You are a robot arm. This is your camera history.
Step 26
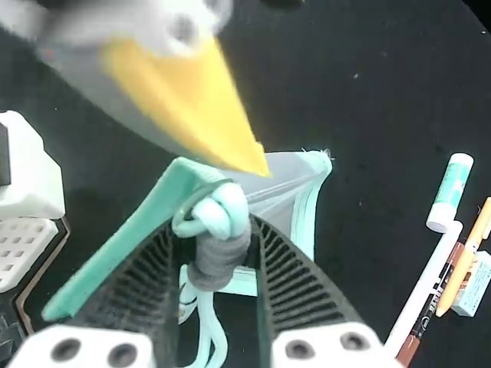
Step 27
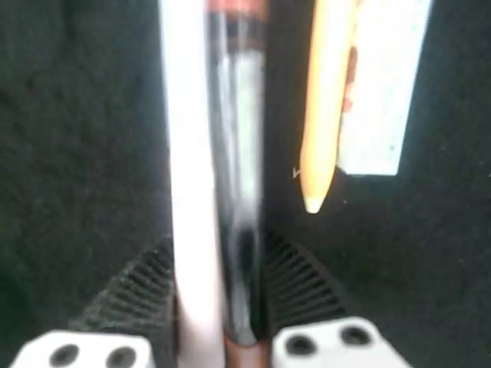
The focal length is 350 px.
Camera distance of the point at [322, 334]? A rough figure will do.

Somewhere near 78 millimeters.

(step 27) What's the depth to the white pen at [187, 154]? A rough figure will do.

That's 90 millimeters.

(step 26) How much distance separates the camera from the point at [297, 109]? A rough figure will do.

319 millimeters.

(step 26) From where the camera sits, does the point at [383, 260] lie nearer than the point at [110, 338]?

no

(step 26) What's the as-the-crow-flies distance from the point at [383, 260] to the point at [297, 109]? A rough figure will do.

The distance is about 152 millimeters.

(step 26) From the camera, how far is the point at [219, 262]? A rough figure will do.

118 millimeters, roughly.

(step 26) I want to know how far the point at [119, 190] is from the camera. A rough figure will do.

I'd estimate 273 millimeters.

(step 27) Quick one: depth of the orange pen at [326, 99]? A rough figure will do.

It's 106 millimeters away.

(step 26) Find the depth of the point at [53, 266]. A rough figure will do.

It's 252 millimeters away.

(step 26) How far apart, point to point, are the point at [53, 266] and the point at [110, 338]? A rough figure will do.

Around 209 millimeters.

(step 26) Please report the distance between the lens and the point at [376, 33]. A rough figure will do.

Approximately 357 millimeters.

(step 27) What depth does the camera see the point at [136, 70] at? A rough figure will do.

About 106 millimeters from the camera.

